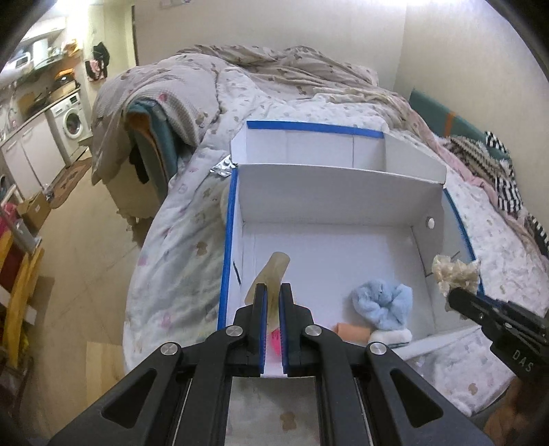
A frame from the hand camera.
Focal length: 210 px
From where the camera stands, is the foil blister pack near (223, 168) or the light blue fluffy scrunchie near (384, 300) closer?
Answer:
the light blue fluffy scrunchie
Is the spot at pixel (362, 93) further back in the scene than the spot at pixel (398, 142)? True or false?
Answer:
true
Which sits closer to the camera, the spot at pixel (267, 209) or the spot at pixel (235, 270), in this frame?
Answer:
the spot at pixel (235, 270)
